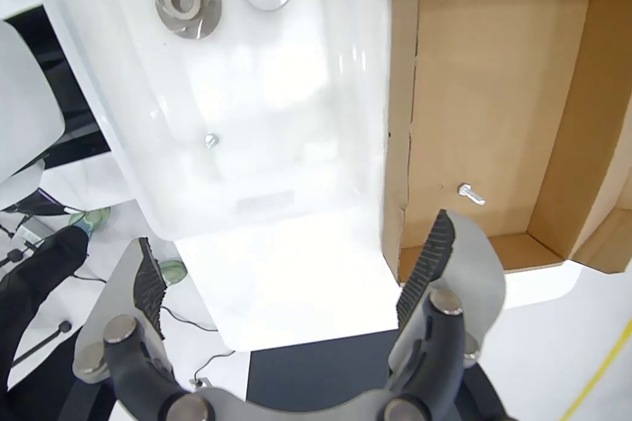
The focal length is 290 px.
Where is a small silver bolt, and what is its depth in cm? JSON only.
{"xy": [465, 188], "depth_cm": 34.1}
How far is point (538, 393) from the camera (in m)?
2.178
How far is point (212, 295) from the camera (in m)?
0.423
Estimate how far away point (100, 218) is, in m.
1.127
